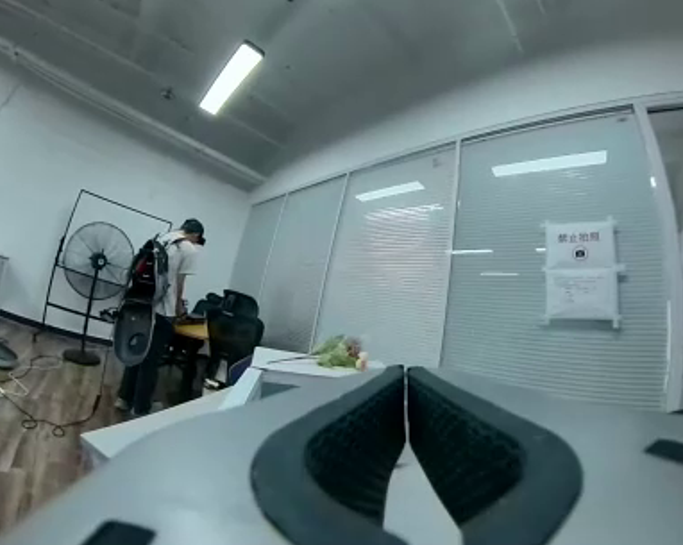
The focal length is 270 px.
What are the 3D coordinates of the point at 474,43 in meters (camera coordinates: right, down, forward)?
(1.078, -1.999, 1.639)

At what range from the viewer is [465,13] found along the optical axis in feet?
4.940

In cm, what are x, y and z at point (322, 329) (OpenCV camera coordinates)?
(-16.6, 49.2, 237.1)

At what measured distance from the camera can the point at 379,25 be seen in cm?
194.0

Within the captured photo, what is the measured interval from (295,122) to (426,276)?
11.503ft

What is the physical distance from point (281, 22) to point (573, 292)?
351.9 centimetres

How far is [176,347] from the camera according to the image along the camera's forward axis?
3.665 m

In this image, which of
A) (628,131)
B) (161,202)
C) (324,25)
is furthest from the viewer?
(161,202)

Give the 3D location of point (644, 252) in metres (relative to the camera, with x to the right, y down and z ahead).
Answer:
(1.324, -0.031, 0.735)

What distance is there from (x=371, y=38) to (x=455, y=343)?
2882 mm

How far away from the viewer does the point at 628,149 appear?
0.786 m

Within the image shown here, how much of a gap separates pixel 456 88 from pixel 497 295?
1682mm

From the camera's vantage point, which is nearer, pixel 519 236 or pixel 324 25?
pixel 519 236

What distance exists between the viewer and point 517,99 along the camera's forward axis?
1.305m

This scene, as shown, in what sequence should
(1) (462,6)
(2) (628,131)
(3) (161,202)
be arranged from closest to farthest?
(2) (628,131) → (1) (462,6) → (3) (161,202)

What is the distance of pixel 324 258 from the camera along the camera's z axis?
252.9cm

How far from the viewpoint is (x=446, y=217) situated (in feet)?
5.246

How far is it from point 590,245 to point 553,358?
576 millimetres

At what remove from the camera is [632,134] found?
764mm

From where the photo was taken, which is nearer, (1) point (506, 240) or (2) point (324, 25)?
(1) point (506, 240)

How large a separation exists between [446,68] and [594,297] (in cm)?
218.0

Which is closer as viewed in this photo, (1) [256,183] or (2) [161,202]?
(2) [161,202]

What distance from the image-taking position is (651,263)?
2.321 feet
